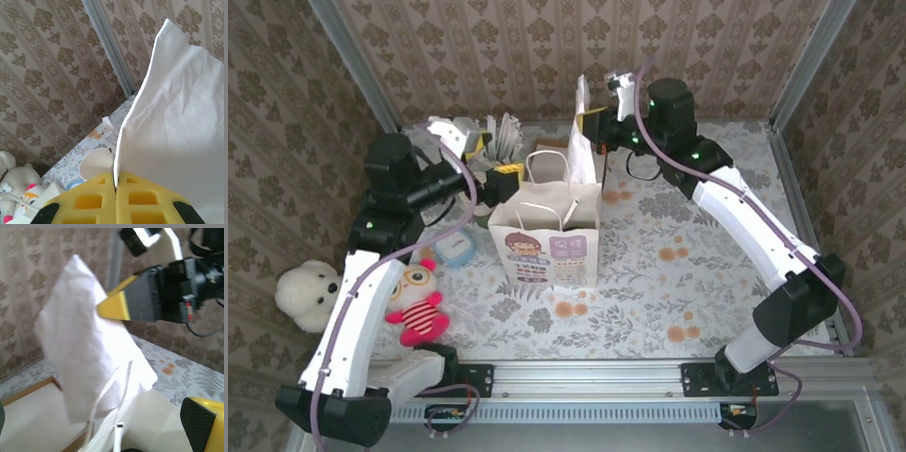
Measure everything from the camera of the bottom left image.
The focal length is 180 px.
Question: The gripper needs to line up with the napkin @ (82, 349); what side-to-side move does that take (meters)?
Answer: Left by 0.010 m

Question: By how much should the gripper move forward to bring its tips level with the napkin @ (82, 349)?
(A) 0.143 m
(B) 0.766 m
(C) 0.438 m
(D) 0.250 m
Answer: A

